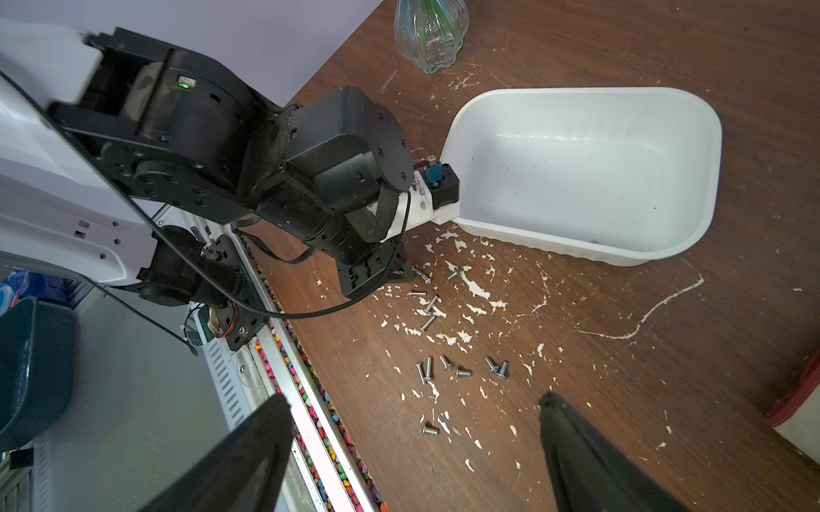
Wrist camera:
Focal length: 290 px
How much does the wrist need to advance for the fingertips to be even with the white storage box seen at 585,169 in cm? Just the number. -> 28.0
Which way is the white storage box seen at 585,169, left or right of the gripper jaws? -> right
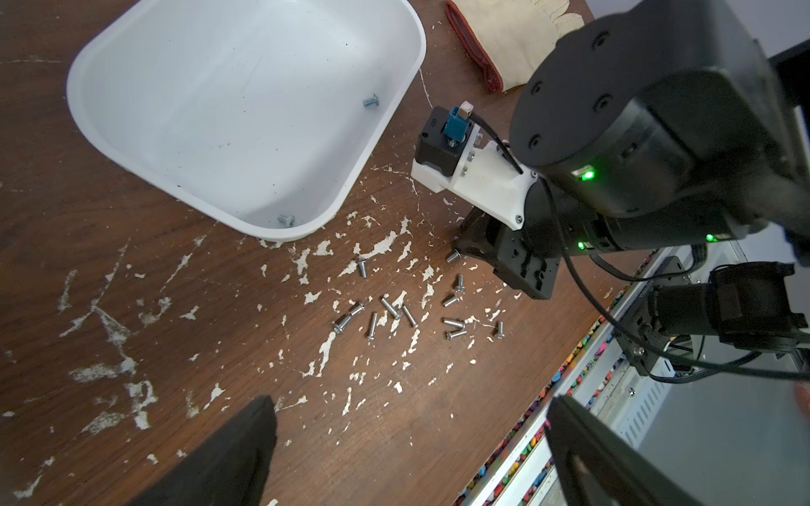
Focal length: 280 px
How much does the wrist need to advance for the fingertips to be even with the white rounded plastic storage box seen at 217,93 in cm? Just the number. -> 20.6
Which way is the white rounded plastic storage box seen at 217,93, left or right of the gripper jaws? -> left
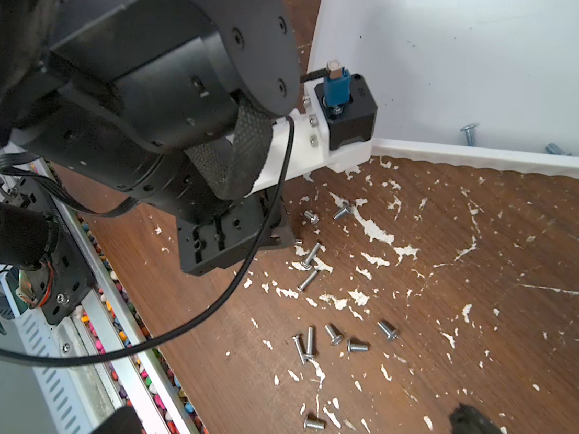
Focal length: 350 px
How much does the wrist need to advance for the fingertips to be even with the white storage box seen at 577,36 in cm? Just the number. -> 23.8
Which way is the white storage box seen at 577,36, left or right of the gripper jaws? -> right
